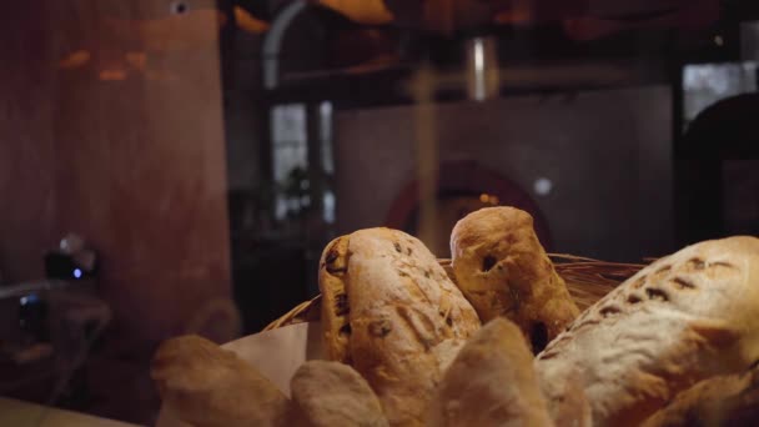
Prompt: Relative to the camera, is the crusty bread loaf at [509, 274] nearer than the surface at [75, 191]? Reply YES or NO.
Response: NO.

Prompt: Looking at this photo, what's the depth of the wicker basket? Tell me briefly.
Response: Somewhere near 91.7 centimeters.

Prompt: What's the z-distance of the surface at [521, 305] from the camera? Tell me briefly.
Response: The camera is 85.5 centimeters from the surface at [521, 305].

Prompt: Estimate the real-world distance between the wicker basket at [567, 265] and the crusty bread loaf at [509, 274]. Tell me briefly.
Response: Roughly 8.4 centimeters in a straight line.

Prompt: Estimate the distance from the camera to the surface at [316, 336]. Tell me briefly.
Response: Approximately 83.2 centimeters.

